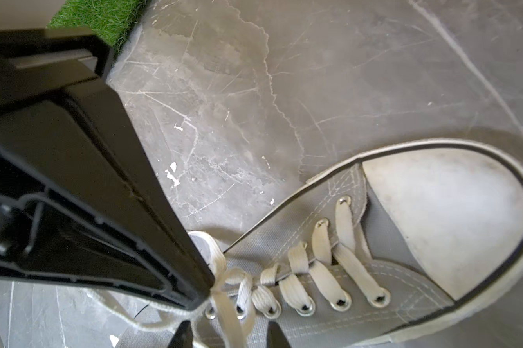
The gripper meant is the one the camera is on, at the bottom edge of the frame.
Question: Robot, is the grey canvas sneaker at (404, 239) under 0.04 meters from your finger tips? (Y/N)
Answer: N

